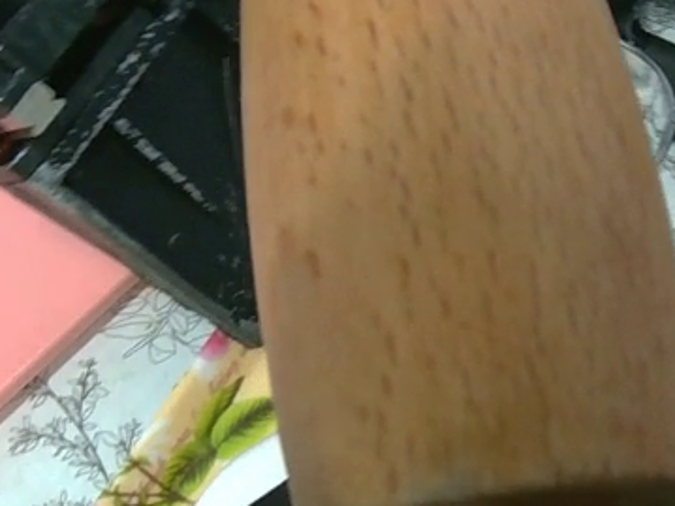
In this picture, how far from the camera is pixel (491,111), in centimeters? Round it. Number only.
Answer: 7
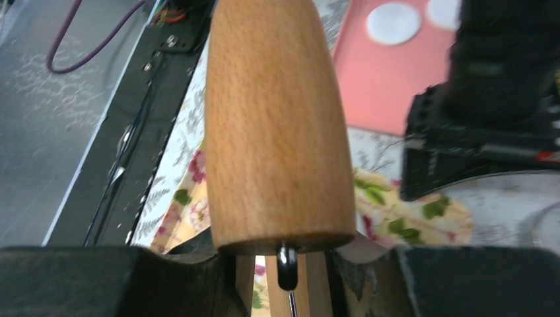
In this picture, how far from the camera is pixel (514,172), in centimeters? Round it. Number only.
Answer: 20
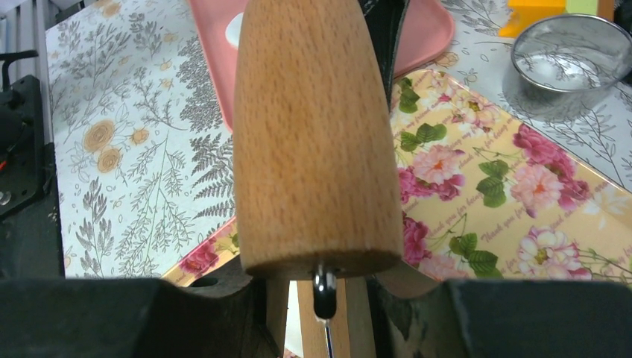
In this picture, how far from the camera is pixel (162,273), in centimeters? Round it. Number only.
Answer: 26
